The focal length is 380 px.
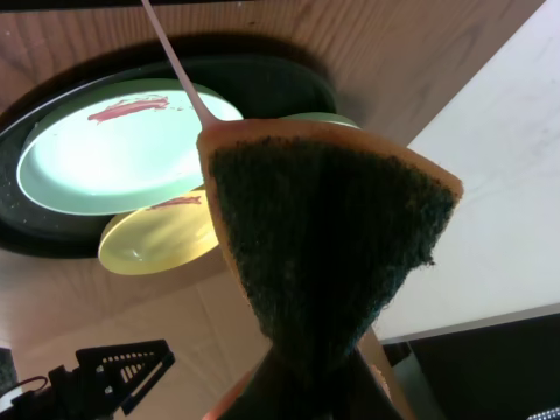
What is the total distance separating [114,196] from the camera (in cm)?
39.3

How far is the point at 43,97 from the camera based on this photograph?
26.4 cm

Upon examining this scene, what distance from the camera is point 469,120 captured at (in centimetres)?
58.9

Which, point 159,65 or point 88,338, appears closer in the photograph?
point 159,65

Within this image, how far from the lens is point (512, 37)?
476 millimetres

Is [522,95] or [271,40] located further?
[522,95]

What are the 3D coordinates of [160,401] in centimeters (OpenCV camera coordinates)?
(-28.0, 45.3, 91.5)

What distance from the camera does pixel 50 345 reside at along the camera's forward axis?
91.8 centimetres

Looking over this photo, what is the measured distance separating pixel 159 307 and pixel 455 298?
710mm

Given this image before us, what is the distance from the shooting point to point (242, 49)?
0.297m

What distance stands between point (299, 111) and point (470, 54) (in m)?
0.257

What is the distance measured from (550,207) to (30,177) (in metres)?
0.609

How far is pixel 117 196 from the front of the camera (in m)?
0.395

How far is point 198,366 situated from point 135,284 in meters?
0.324

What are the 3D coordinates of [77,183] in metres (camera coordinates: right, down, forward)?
(-0.181, -0.024, 0.356)

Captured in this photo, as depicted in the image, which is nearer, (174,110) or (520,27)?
(174,110)

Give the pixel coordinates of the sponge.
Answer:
(322, 233)

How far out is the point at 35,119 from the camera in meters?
0.265
